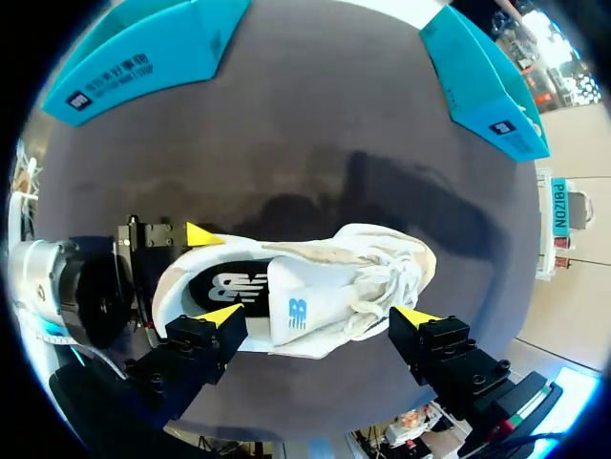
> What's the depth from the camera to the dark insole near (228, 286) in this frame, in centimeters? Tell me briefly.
16.5 cm from the camera.
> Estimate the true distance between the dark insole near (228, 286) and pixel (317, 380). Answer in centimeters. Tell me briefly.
About 20.1 cm, straight-line.
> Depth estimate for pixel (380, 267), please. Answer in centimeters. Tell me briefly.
Pixel (380, 267) sits about 15.5 cm away.
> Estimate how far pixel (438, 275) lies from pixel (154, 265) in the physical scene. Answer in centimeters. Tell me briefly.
Close to 41.0 cm.
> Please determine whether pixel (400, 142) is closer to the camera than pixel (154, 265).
no
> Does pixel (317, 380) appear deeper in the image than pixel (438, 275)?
no
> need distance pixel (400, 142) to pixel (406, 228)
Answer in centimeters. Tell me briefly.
Just about 12.4 cm.
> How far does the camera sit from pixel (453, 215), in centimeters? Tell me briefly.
It's about 28.0 cm away.
